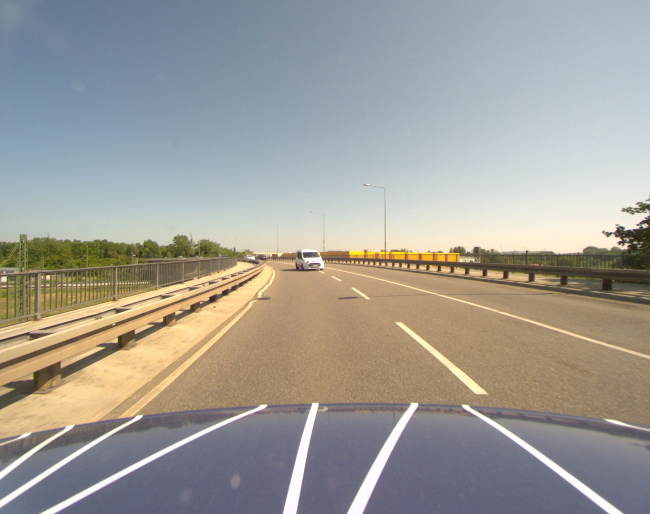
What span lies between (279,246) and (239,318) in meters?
69.2

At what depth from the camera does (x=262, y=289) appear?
41.5ft

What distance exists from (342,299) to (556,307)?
230 inches

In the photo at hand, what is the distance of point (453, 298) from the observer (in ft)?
31.5

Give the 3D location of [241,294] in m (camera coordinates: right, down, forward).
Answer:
(-3.14, 1.39, 10.91)

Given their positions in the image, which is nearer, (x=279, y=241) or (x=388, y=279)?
(x=388, y=279)

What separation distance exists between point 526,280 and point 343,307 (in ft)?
30.8

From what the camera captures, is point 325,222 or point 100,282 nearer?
point 100,282

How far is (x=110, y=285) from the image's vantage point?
795cm

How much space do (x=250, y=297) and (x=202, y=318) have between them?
3721 millimetres

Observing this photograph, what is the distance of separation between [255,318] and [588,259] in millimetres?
13268

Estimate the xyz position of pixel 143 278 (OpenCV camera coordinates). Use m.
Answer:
(-6.07, 0.71, 9.63)

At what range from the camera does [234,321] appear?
7.15 meters

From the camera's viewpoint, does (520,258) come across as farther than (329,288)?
Yes

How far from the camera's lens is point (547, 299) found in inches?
350

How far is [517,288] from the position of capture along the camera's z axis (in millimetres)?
11187

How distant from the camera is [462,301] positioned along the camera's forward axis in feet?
29.5

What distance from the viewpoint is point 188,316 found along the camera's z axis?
272 inches

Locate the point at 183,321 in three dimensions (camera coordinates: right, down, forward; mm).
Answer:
(-3276, 1483, 6667)

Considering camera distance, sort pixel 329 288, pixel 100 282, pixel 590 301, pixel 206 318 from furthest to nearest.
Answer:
pixel 329 288 → pixel 590 301 → pixel 100 282 → pixel 206 318

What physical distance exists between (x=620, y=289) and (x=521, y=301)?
4342 mm

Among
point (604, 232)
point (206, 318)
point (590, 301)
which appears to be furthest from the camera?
point (604, 232)

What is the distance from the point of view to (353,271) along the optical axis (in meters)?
22.2
